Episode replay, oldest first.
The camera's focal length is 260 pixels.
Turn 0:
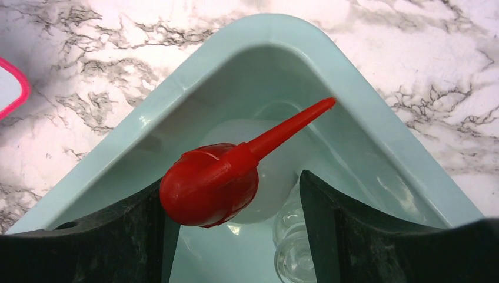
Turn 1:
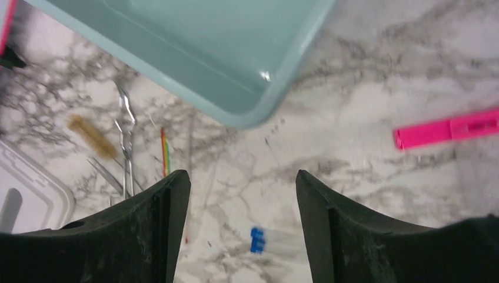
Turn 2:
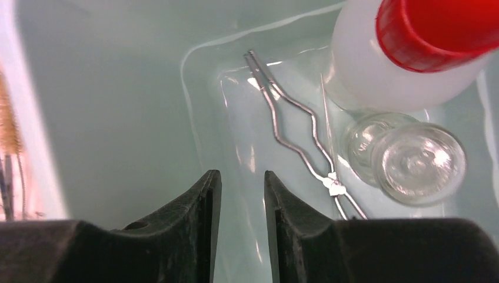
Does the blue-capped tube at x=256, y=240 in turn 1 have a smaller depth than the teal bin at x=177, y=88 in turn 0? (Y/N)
N
